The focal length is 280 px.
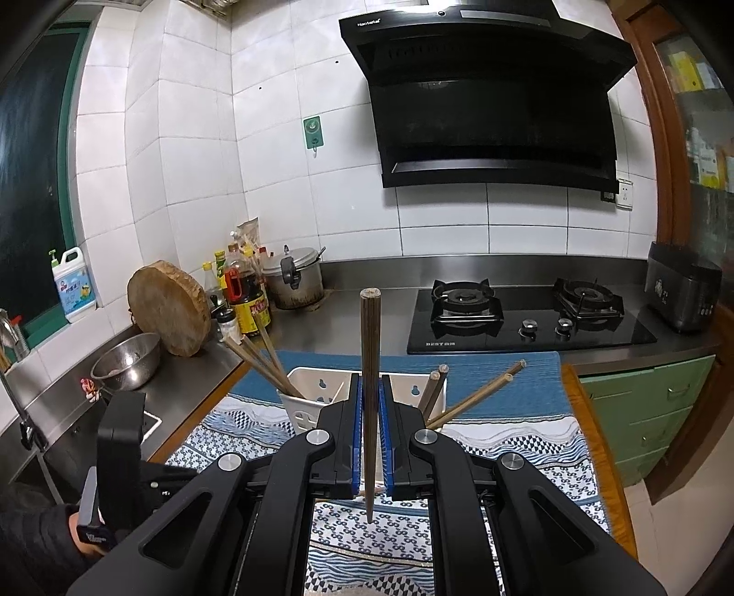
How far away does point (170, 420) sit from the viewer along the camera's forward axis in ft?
1.628

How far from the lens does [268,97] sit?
87.9 cm

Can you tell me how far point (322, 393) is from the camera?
0.366 meters

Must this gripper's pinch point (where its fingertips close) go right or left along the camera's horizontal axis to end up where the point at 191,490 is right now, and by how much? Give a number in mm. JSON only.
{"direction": "left", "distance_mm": 48}

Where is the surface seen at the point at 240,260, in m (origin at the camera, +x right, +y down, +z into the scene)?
(-0.389, -0.161, 0.806)

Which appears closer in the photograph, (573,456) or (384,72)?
(573,456)

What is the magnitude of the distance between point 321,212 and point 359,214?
154mm

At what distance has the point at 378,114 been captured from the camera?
2.531 ft

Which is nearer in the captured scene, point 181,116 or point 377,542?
point 377,542

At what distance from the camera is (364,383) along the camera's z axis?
0.365 feet

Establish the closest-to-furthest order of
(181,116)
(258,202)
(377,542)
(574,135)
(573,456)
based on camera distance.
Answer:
1. (377,542)
2. (573,456)
3. (574,135)
4. (181,116)
5. (258,202)

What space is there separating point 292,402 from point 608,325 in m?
0.846

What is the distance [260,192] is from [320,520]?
1173mm

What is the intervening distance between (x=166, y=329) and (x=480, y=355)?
88.1cm

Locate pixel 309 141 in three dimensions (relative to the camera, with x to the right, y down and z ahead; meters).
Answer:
(-0.217, -0.660, 0.939)

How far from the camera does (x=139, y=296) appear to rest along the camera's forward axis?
70.6cm

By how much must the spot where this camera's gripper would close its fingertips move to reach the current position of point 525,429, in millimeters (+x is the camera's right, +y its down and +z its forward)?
(246, 145, 232)

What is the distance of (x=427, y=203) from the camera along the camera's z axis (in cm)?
94.7

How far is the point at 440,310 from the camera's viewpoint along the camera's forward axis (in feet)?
2.614

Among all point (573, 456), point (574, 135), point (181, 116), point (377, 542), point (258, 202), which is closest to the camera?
point (377, 542)

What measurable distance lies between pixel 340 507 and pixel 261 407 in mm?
274

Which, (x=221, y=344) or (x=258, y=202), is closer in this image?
(x=221, y=344)

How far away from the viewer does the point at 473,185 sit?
2.870 feet

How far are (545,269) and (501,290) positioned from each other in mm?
208

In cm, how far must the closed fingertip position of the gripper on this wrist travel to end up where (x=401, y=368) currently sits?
43.4

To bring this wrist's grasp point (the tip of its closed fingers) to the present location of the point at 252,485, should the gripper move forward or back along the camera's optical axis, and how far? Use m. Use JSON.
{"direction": "back", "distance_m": 0.065}

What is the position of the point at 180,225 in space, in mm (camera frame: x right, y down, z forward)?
(-624, -291, 771)
